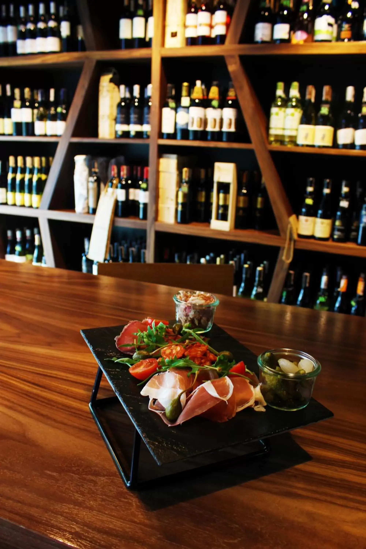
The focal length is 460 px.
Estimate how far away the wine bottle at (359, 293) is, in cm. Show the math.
Edges: (361, 273), (359, 316)
Actual span: about 20.6 cm
Span in the image = sqrt((361 - 359)^2 + (316 - 273)^2) = 43 px
Depth = focal length * actual span / span in the image = 460 * 20.6 / 43 = 220.4 cm
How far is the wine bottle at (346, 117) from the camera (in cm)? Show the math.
Edges: (349, 85), (344, 148)
Actual span: about 28.0 cm
Span in the image = sqrt((349 - 344)^2 + (148 - 85)^2) = 63 px
Depth = focal length * actual span / span in the image = 460 * 28.0 / 63 = 204.4 cm
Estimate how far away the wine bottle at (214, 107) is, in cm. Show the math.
Edges: (213, 81), (213, 141)
Actual span: about 28.6 cm
Span in the image = 141 - 81 = 60 px
Depth = focal length * actual span / span in the image = 460 * 28.6 / 60 = 219.3 cm
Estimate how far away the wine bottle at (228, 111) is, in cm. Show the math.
Edges: (231, 82), (227, 141)
Actual span: about 28.5 cm
Span in the image = sqrt((231 - 227)^2 + (141 - 82)^2) = 59 px
Depth = focal length * actual span / span in the image = 460 * 28.5 / 59 = 222.2 cm
